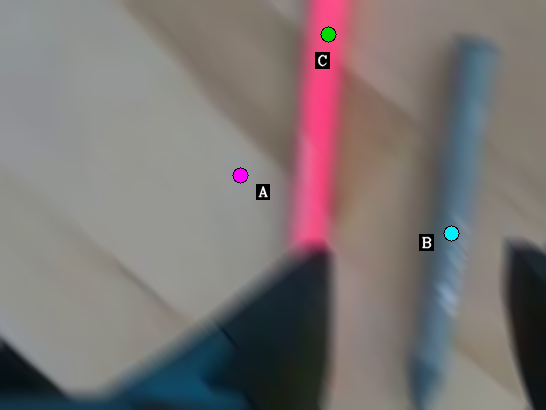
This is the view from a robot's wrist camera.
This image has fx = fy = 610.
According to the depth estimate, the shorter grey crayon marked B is 131 millimeters from the camera.
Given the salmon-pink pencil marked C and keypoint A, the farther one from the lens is keypoint A.
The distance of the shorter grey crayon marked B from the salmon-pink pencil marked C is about 51 millimeters.
